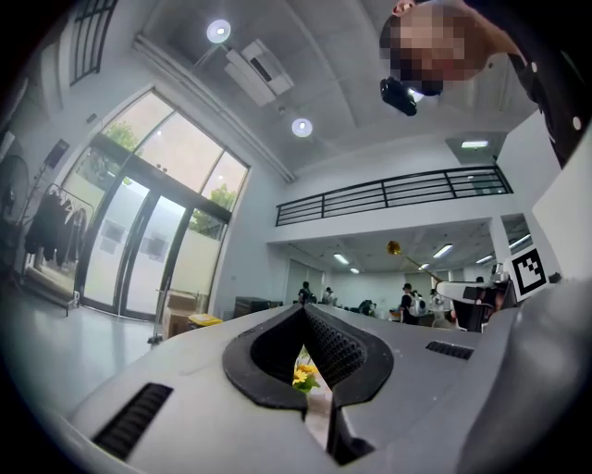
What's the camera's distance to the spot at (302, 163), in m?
About 4.356 m

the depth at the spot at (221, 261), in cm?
About 276.1 cm

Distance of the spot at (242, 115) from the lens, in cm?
About 325.1 cm

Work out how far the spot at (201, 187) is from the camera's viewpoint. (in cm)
About 265.2 cm

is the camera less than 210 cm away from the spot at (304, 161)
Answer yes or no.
No

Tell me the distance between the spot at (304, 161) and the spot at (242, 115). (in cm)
About 244.1 cm

